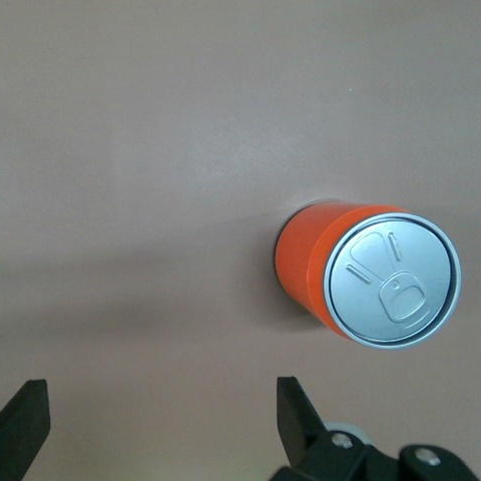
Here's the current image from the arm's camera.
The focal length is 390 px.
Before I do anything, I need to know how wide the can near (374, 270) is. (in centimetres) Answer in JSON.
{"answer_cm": 16.4}
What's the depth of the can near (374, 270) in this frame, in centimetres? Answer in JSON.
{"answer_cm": 45.5}
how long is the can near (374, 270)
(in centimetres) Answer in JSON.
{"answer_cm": 24.6}
